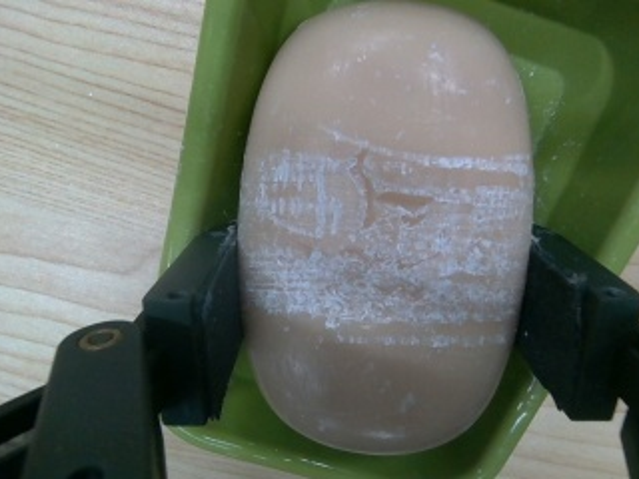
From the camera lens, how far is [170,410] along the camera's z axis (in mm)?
72

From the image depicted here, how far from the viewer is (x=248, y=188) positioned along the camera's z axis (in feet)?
0.252

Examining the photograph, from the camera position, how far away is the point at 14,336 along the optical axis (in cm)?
15.0

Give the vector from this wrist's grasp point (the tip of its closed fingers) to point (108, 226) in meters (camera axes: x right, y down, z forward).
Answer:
(-0.078, -0.010, 0.019)

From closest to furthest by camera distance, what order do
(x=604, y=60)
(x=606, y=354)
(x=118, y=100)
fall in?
(x=606, y=354)
(x=604, y=60)
(x=118, y=100)

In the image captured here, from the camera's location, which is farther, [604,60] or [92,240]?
[92,240]

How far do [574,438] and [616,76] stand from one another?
119 millimetres

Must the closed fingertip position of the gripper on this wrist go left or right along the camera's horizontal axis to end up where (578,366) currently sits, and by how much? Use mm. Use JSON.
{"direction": "right", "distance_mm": 26}

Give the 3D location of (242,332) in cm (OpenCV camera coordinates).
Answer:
(-1.5, 1.8, 8.6)

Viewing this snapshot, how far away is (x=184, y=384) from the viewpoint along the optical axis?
0.229ft

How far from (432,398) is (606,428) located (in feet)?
0.343

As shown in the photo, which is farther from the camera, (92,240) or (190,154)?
(92,240)

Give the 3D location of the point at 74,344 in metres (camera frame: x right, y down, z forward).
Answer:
(-0.037, 0.016, 0.069)

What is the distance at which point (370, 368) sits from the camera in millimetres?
77

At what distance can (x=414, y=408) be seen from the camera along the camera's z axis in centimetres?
7.8

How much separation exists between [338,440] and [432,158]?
0.053 metres

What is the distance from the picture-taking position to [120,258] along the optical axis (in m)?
0.134

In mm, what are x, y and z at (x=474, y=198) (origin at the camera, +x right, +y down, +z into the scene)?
(25, -7, 69)

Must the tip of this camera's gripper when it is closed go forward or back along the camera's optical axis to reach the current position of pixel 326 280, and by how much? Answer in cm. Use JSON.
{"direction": "back", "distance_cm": 3.7}

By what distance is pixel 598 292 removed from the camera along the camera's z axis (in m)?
0.065

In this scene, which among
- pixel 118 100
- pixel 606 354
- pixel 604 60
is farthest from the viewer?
pixel 118 100

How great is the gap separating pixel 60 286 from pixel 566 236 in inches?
5.61

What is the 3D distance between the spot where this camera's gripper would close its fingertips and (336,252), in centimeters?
4.1

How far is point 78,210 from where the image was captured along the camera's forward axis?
0.427 feet

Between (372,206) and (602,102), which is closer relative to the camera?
(372,206)

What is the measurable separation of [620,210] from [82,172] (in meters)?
0.134

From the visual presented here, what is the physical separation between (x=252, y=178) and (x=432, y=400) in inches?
2.01
